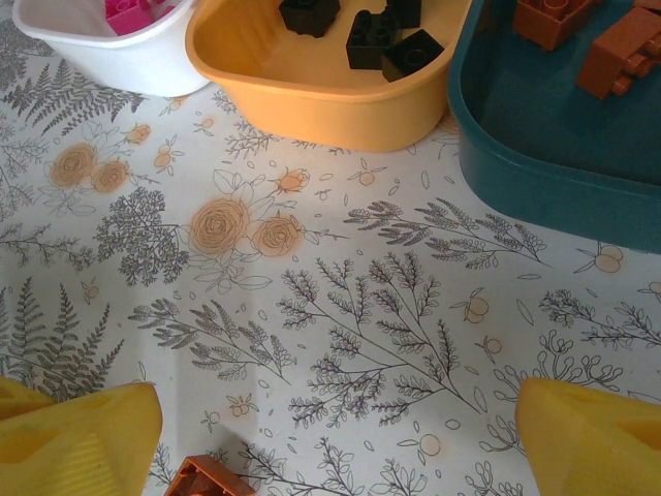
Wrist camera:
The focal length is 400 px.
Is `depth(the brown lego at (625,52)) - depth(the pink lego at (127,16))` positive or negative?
Negative

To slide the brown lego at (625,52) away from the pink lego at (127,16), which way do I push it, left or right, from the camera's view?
Right

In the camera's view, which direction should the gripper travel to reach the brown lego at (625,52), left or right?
Right

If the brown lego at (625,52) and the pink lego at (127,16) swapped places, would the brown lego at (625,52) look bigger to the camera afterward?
No

